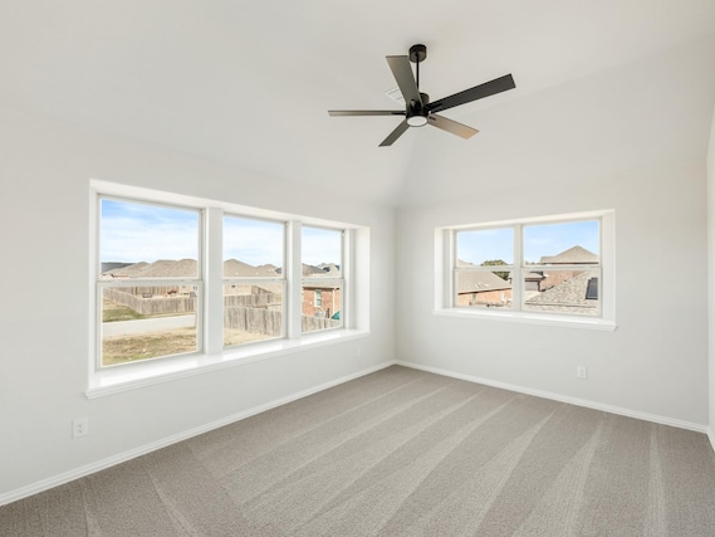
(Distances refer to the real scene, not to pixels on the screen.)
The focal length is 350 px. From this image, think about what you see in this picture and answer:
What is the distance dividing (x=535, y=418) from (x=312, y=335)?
2.65 m

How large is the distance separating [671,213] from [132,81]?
4.53 meters

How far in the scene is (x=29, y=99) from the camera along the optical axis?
214cm

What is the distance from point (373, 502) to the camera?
214 cm

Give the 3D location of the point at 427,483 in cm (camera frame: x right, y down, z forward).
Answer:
(47, 144, 234)

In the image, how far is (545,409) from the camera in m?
3.59

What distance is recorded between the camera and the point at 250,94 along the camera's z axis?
2730mm

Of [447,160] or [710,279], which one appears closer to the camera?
[710,279]

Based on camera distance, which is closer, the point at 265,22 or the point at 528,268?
the point at 265,22

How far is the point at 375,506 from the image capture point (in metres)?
2.11

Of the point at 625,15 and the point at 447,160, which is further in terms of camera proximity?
the point at 447,160

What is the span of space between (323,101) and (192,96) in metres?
1.06

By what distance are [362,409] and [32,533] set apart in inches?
97.9

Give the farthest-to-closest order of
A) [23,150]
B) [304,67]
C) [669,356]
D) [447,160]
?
[447,160]
[669,356]
[304,67]
[23,150]

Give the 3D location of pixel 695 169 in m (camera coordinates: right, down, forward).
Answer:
(3.01, -0.89, 3.14)

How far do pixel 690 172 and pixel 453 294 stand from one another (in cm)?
278

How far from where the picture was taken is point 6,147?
83.9 inches

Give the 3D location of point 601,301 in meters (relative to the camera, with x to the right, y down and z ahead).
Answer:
(2.68, 0.36, 3.87)

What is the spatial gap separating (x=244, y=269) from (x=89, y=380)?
5.54 ft

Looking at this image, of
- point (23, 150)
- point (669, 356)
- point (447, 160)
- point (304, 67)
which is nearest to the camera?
point (23, 150)

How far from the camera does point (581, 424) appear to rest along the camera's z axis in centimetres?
324

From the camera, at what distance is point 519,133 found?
3.50 m

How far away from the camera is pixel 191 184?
2.99 metres
